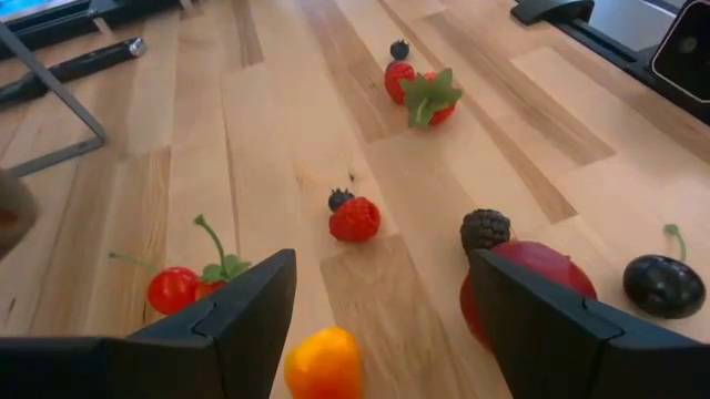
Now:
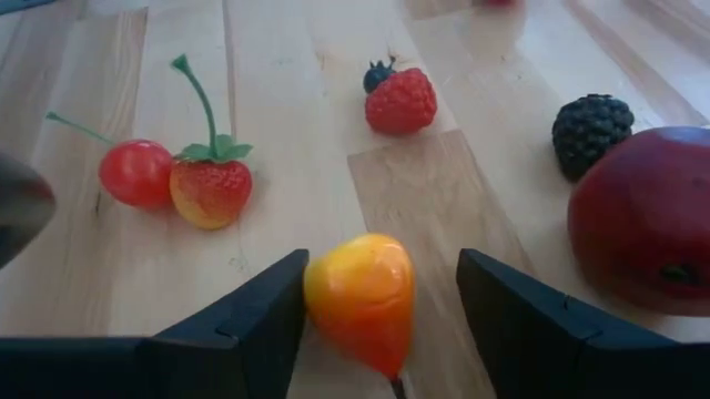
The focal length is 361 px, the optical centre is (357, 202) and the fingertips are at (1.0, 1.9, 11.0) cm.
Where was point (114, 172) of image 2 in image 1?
[157, 294]
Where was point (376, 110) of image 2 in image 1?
[336, 227]
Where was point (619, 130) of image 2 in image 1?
[498, 235]
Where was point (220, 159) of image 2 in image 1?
[229, 277]
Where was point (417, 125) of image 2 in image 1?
[366, 236]
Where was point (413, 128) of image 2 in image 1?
[363, 238]
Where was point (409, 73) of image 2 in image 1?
[357, 202]
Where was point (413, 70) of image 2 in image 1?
[360, 199]
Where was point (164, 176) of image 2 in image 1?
[191, 294]
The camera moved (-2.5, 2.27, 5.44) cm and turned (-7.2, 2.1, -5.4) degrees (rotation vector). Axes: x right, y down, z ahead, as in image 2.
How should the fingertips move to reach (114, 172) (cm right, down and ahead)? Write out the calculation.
Match in image 1: (157, 294)
Lens distortion: small
Corrected for the turn = (157, 294) rotated by (7.2, -2.1, 5.4) degrees = (138, 229)
Parallax in y = 229 - 172 = 57 px
Pixels from centre = 229 - 202 = 27 px
Depth = (focal length * move down - pixels from centre * move ahead) / parallax = (361 * 2.27 - 27 * 5.44) / 57 = (819.47 - 146.88) / 57 = 672.59 / 57 = 11.8 cm
Right of the camera = (x - centre x) * depth / focal length = (114 - 357) * 11.8 / 361 = -7.9 cm
Down from the camera = (y - centre y) * depth / focal length = (172 - 202) * 11.8 / 361 = -1.0 cm
Offset = (right, down, depth) - fingertips = (-7.9, -1.0, 11.8) - (1.0, 1.9, 11.0) = (-8.9, -2.9, 0.8) cm
Between the fingers? no
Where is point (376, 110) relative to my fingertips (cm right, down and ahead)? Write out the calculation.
Match in image 1: (336, 227)
Lens distortion: small
Corrected for the turn = (336, 227) rotated by (7.2, -2.1, 5.4) degrees = (323, 179)
Parallax in y = 179 - 110 = 69 px
Pixels from centre = 179 - 202 = -23 px
Depth = (focal length * move down - pixels from centre * move ahead) / parallax = (361 * 2.27 - (-23) * 5.44) / 69 = (819.47 - (-125.12)) / 69 = 944.59 / 69 = 13.7 cm
Right of the camera = (x - centre x) * depth / focal length = (376 - 357) * 13.7 / 361 = 0.7 cm
Down from the camera = (y - centre y) * depth / focal length = (110 - 202) * 13.7 / 361 = -3.5 cm
Offset = (right, down, depth) - fingertips = (0.7, -3.5, 13.7) - (1.0, 1.9, 11.0) = (-0.3, -5.4, 2.7) cm
Between the fingers? no
